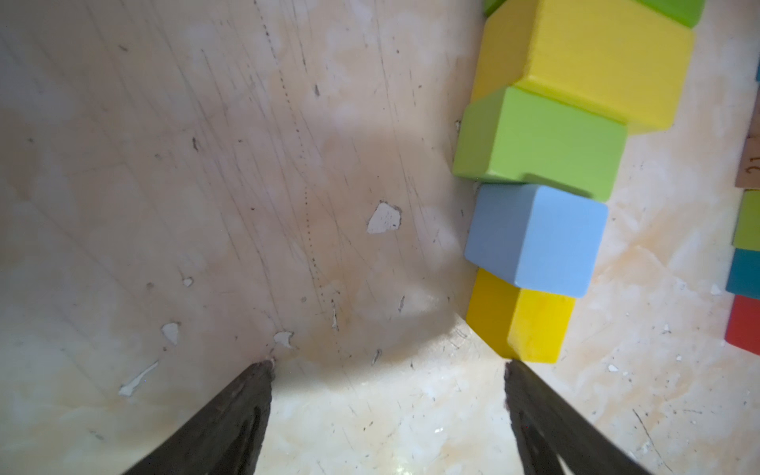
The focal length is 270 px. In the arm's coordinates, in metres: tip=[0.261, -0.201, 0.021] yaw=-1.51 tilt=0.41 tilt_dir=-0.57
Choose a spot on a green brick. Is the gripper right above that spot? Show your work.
Green brick: pixel (529, 139)
Spot straight below the gripper: (375, 359)
Offset right in the image: about 0.042 m
Offset up in the image: about 0.077 m
Image right, in the arm's axes = (cos(yaw), sin(yaw)) = (cos(-1.51), sin(-1.51)) = (0.061, -0.998)
Image up, in the arm's axes = (-sin(yaw), cos(yaw)) = (0.998, 0.061)
Move = offset right * image right + offset up * image up = 0.042 * (0.061, -0.998) + 0.077 * (0.998, 0.061) = (0.079, -0.037) m
New position = tip + move = (0.261, -0.201) + (0.079, -0.037) = (0.340, -0.238) m
Distance to move = sqrt(0.079^2 + (-0.037)^2) = 0.087 m
Lined up (within 0.02 m)? 0.087 >= 0.02, so no
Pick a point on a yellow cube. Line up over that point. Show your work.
Yellow cube: pixel (603, 55)
Spot straight below the gripper: (375, 359)
Offset right in the image: about 0.061 m
Offset up in the image: about 0.098 m
Image right, in the arm's axes = (cos(yaw), sin(yaw)) = (cos(-1.51), sin(-1.51)) = (0.061, -0.998)
Image up, in the arm's axes = (-sin(yaw), cos(yaw)) = (0.998, 0.061)
Move = offset right * image right + offset up * image up = 0.061 * (0.061, -0.998) + 0.098 * (0.998, 0.061) = (0.102, -0.055) m
New position = tip + move = (0.261, -0.201) + (0.102, -0.055) = (0.363, -0.256) m
Distance to move = sqrt(0.102^2 + (-0.055)^2) = 0.116 m
Lined up already (within 0.02 m)? 0.116 >= 0.02, so no
